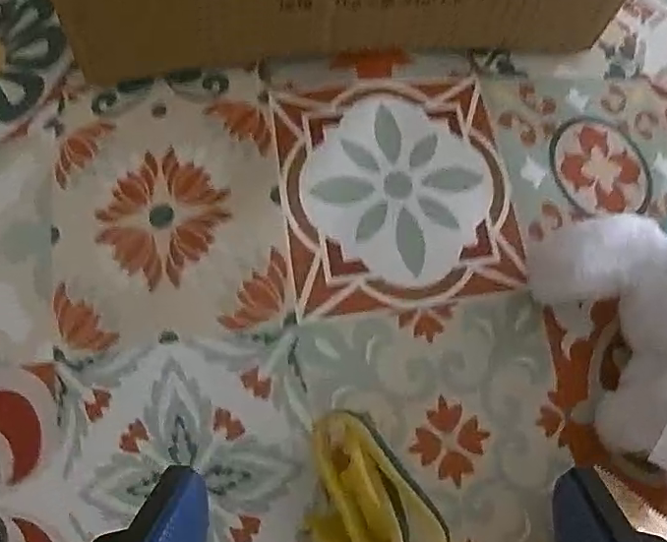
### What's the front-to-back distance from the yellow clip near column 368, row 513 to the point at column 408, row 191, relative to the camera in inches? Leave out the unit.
2.3

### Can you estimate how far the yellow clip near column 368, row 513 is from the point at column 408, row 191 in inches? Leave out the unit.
4.8

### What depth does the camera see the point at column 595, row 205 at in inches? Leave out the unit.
9.3

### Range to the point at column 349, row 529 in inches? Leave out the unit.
6.9

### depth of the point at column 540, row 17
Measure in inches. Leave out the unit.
9.1

